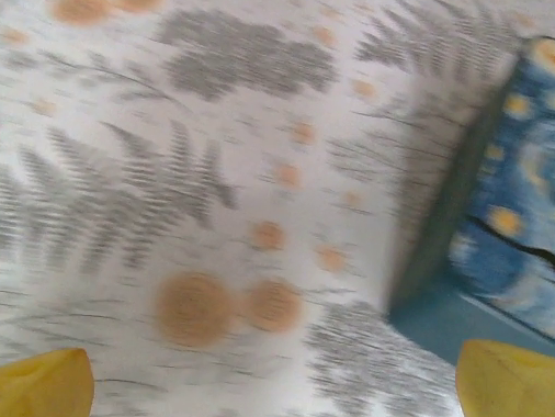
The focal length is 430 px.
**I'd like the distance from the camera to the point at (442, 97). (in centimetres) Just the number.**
31.4

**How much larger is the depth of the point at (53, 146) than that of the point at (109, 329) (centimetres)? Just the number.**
4.3

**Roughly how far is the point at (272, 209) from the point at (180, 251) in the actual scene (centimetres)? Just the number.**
5.9

